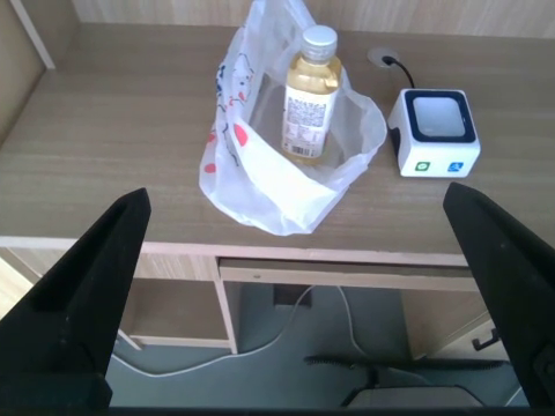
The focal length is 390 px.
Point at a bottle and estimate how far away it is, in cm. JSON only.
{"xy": [315, 79], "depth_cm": 42.2}
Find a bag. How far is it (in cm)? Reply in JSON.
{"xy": [279, 195], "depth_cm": 43.0}
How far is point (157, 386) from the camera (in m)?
1.015
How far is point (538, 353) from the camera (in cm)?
8.6
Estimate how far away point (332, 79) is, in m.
0.423
